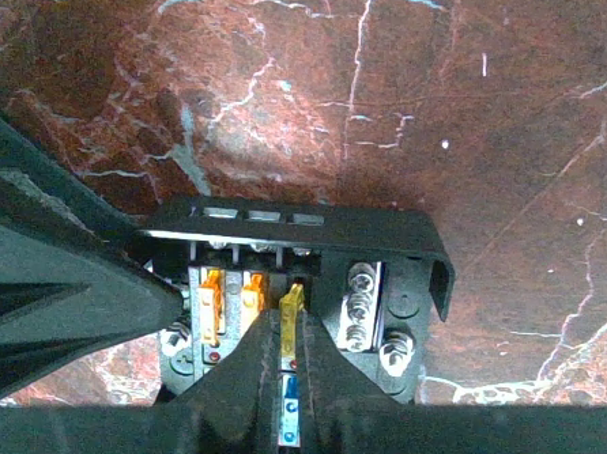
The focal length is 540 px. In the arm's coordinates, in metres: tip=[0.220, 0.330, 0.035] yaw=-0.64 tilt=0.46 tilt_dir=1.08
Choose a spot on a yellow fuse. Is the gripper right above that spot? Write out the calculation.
Yellow fuse: pixel (211, 288)
Where the gripper would land: (277, 306)
Gap right in the picture ≈ -0.019 m
Gap up in the picture ≈ 0.008 m
Picture right, in the arm's axes = (cos(yaw), sin(yaw)) = (cos(-0.64), sin(-0.64)) = (0.802, -0.597)
Picture up, in the arm's axes = (-sin(yaw), cos(yaw)) = (0.597, 0.802)
Move = gap right × picture right + gap up × picture up = -0.019 × (0.802, -0.597) + 0.008 × (0.597, 0.802) = (-0.010, 0.018) m
Goal = tip + move = (0.220, 0.330) + (-0.010, 0.018) = (0.210, 0.348) m
Length of the move = √((-0.010)² + 0.018²) = 0.021 m
Lined up (within 0.02 m)? 0.021 ≥ 0.02, so no
